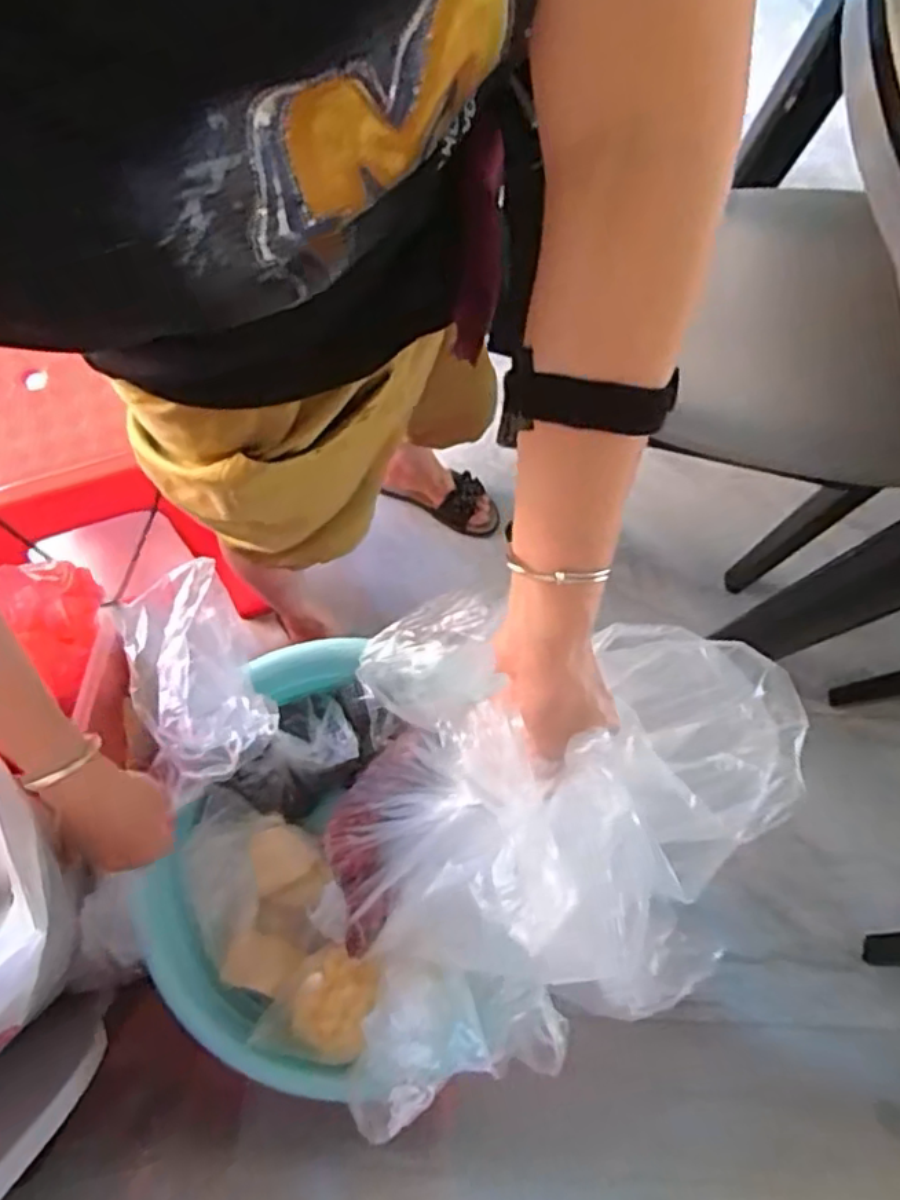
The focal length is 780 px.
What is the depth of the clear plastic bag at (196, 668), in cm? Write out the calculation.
Endpoints: (159, 579), (226, 780)
Physical span ≈ 16.2 cm
Apparent span = √((226 - 159)² + (780 - 579)²) = 212 px
Depth = focal length × physical span / apparent span = 780 × 16.2 / 212 = 59.6 cm
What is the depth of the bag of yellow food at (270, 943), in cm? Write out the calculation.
Endpoints: (216, 789), (343, 1065)
Physical span ≈ 26.6 cm
Apparent span = √((343 - 216)² + (1065 - 789)²) = 304 px
Depth = focal length × physical span / apparent span = 780 × 26.6 / 304 = 68.2 cm
